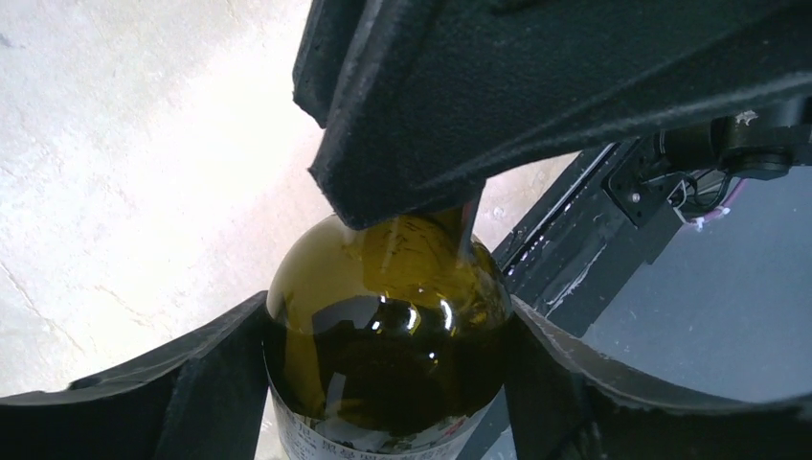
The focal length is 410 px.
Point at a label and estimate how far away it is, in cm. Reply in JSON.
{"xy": [294, 436], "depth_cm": 11.6}
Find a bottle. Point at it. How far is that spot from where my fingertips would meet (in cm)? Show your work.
Where the fingertips would meet: pixel (391, 300), depth: about 14.8 cm
Bottle: pixel (390, 309), depth: about 9.2 cm
Ahead = object depth - fingertip depth = 9.2 - 14.8 = -5.6 cm
Right of the fingertips: about 0.3 cm
Down from the fingertips: about -0.7 cm
Total distance = sqrt(ahead^2 + right^2 + down^2) = sqrt((-5.6)^2 + 0.3^2 + (-0.7)^2) = 5.7 cm
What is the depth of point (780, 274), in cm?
52.3
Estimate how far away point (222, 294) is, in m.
0.327
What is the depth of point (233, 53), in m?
0.316
